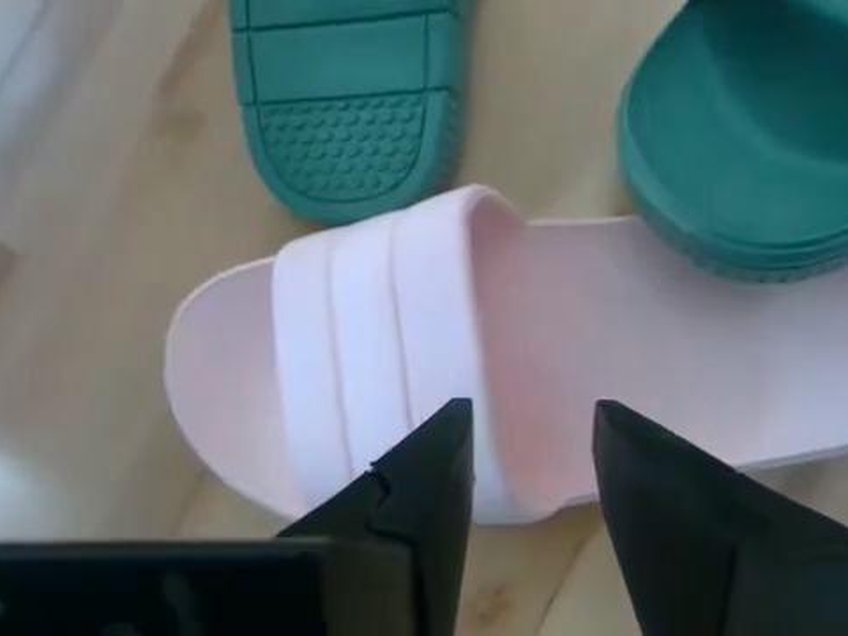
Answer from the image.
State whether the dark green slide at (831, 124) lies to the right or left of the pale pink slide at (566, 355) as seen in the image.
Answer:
right
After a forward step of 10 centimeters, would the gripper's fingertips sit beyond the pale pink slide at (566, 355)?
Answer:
yes
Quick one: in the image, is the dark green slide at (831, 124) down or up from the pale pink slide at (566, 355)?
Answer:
up
